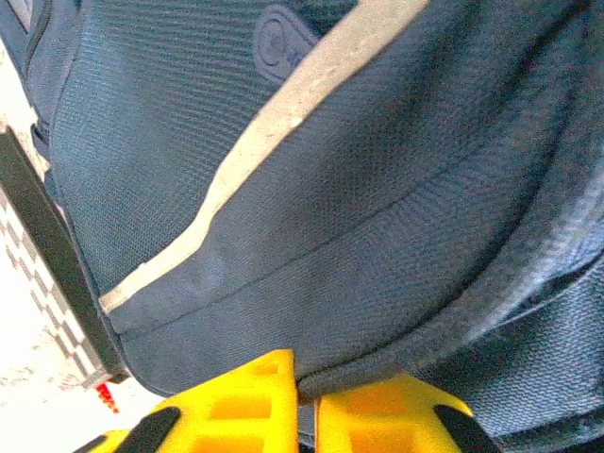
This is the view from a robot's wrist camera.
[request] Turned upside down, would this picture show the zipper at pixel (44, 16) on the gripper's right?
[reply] yes
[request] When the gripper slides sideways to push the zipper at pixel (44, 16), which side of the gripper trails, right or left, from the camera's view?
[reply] right
